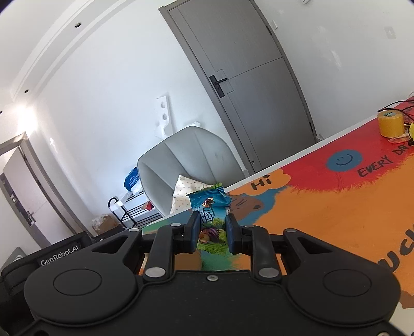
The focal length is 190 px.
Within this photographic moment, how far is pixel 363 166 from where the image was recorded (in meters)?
0.313

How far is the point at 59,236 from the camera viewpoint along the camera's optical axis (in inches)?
86.75

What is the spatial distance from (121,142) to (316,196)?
2017 mm

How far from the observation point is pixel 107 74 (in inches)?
63.80

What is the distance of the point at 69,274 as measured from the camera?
1.74 inches

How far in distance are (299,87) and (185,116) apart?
3.775 ft

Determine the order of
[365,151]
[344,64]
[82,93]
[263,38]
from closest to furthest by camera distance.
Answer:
[365,151] → [344,64] → [263,38] → [82,93]

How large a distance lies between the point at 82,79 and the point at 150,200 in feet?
6.074

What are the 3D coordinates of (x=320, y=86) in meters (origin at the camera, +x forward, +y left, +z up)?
(1.230, -0.841, 0.659)

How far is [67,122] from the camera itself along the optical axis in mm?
1817

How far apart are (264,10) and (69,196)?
3186 mm

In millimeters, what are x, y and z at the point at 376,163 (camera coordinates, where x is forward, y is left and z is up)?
(295, -341, 15)

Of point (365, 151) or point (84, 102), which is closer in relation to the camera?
point (365, 151)

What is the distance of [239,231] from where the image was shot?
0.100 m

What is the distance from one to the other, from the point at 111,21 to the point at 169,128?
1.409 m

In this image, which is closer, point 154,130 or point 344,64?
point 344,64

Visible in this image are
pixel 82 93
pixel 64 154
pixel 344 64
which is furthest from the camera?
pixel 64 154

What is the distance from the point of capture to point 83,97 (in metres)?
1.705

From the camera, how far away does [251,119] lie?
179.8 cm

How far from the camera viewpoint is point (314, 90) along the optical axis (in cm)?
137.2

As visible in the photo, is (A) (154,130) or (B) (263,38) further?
(A) (154,130)

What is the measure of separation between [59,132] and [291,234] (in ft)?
8.900

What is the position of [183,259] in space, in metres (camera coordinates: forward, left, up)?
(0.262, 0.043, -0.132)
